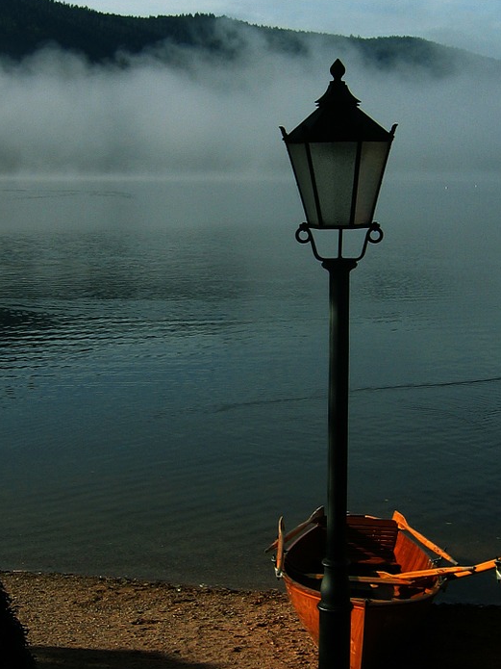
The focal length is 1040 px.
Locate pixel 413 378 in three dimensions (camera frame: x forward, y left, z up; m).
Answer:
(28.94, -4.53, -1.22)

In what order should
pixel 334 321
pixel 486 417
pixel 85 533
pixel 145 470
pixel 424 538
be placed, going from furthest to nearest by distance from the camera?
1. pixel 486 417
2. pixel 145 470
3. pixel 85 533
4. pixel 424 538
5. pixel 334 321

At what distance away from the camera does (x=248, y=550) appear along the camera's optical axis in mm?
15247

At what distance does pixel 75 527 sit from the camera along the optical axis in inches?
646

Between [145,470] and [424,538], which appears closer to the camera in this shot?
[424,538]

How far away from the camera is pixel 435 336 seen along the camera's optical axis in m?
36.2

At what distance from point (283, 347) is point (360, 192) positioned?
28054 millimetres

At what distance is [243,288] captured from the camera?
4997 cm

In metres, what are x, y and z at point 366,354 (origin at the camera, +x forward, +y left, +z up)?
(32.65, -3.64, -0.63)

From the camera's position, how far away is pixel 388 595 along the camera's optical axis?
38.4 ft

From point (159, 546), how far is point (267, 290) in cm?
3419

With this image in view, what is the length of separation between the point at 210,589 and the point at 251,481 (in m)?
6.00

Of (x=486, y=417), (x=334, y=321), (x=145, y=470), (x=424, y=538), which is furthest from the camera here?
(x=486, y=417)

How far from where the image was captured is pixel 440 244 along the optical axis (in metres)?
76.1

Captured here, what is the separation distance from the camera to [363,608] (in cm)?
1003

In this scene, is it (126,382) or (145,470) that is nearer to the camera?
(145,470)

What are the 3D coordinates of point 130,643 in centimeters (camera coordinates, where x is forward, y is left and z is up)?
(1035, 118, -304)

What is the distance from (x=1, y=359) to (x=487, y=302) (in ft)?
72.7

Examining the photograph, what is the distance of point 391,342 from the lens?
115ft

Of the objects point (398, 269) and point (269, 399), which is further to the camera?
point (398, 269)

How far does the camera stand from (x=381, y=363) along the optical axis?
102 ft

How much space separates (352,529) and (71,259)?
180 feet

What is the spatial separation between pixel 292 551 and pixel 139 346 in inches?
894
